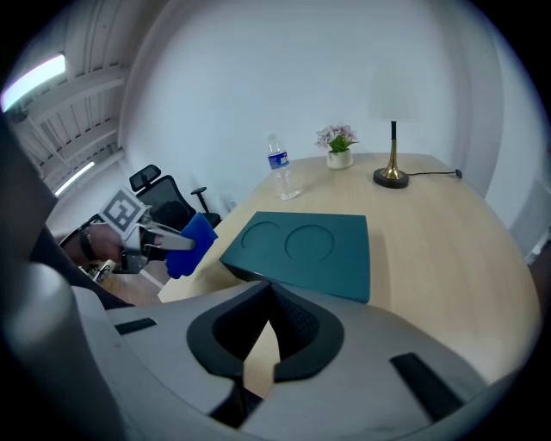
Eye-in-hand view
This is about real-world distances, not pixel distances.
Measured point to point, pixel (282, 183) and pixel (228, 166) are 945 mm apart.
Along the camera's viewing axis, pixel (306, 208) is 389 mm out.
The depth of pixel (181, 161) exceeds that of pixel (297, 195) by 916 mm.
Of the pair pixel (228, 166) and pixel (381, 251), the one farther out is pixel (228, 166).
From where the picture was taken, pixel (282, 183) is about 433 mm away.
